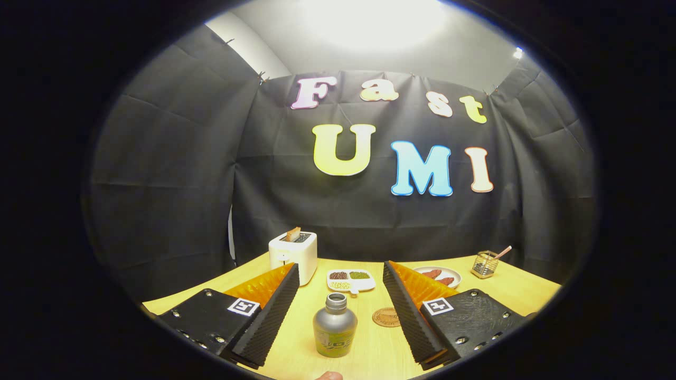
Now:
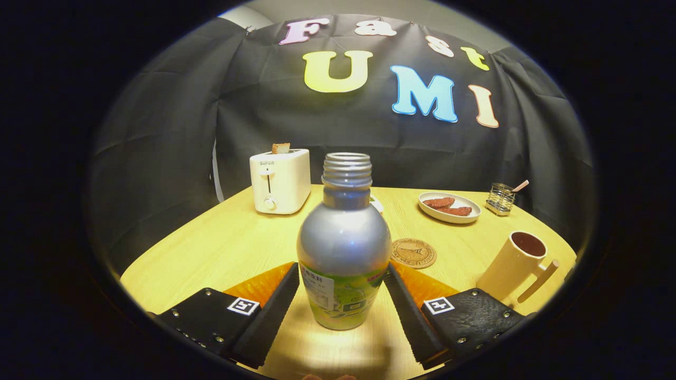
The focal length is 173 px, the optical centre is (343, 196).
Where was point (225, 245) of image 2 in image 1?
hidden
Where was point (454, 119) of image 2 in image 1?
[449, 192]
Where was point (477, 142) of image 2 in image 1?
[470, 210]
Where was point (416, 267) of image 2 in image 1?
[391, 333]
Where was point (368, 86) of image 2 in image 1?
[370, 167]
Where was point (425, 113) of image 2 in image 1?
[422, 191]
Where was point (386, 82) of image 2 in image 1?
[387, 161]
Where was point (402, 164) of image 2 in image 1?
[398, 241]
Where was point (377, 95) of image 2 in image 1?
[378, 176]
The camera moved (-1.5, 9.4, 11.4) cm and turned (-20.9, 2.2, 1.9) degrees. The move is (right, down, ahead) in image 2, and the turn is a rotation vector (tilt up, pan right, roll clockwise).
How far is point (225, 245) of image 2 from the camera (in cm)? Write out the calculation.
Same point in image 1: hidden, so can't triangulate
Depth by eye ≈ 27.6 cm
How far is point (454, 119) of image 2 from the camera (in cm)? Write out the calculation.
Same point in image 1: (449, 192)
Lens distortion: too large to triangulate
Depth by eye ≈ 60.5 cm
